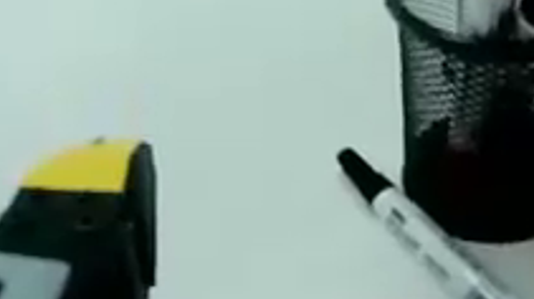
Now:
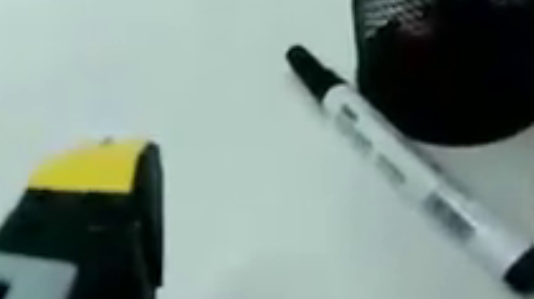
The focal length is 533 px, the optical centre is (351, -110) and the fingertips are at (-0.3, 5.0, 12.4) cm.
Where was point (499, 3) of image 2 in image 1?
out of view
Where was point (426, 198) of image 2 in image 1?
[467, 294]
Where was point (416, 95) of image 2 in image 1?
[459, 196]
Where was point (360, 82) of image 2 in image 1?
[406, 182]
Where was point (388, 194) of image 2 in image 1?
[433, 290]
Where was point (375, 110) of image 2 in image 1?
[422, 211]
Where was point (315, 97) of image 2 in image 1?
[365, 199]
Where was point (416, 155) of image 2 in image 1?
[459, 255]
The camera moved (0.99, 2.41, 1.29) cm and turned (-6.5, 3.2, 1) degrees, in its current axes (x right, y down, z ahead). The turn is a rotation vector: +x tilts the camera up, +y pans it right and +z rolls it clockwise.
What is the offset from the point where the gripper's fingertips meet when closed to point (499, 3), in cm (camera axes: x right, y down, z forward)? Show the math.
In image 1: out of view, so can't triangulate
Estimated depth ~ 14.4 cm
Right of the camera ~ 4.2 cm
Down from the camera ~ 3.2 cm
Offset = (right, down, depth) - fingertips = (4.2, 3.2, 14.4) - (-0.3, 5.0, 12.4) = (4.5, -1.8, 2.0) cm
Between the fingers? no
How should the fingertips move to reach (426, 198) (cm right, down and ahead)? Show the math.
In image 1: (467, 294)
Lens distortion: too large to triangulate
Estimated depth ~ 14.0 cm
Right of the camera ~ 2.3 cm
Down from the camera ~ 9.3 cm
Offset = (right, down, depth) - fingertips = (2.3, 9.3, 14.0) - (-0.3, 5.0, 12.4) = (2.6, 4.3, 1.6) cm
Between the fingers? no
